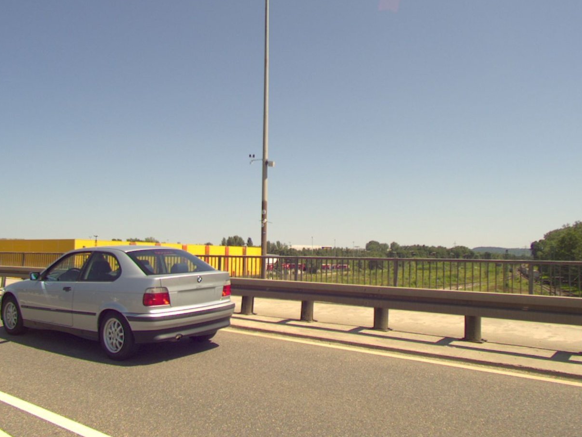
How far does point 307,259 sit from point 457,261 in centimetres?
335

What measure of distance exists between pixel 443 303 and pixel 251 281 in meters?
2.61

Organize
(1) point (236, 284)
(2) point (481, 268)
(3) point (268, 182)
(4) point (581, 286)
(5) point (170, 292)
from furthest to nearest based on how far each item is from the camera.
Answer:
(3) point (268, 182) > (2) point (481, 268) > (4) point (581, 286) > (1) point (236, 284) > (5) point (170, 292)

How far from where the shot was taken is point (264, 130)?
12599mm

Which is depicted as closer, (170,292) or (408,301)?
(170,292)

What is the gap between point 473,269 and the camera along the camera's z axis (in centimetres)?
899

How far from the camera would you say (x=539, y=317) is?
5.79m

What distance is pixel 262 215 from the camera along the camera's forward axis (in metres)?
12.4

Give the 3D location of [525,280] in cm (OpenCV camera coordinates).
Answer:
(411, 106, 870)

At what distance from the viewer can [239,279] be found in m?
5.68

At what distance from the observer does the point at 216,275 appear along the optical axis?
17.9 ft

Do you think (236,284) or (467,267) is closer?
(236,284)

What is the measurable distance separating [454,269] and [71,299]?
6876mm

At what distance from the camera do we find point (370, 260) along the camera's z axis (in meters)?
10.3

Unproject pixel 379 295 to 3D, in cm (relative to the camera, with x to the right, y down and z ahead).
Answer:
(128, 110, 704)

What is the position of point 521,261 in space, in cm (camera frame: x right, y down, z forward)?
(404, 73, 870)

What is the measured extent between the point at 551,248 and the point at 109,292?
2305 inches

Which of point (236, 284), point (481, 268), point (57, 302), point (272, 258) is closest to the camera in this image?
point (236, 284)

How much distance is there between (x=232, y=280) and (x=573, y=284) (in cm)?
590

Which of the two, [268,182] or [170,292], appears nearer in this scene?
[170,292]

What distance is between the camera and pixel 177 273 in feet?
17.5

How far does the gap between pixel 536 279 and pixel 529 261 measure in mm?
310

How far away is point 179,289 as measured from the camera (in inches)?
201
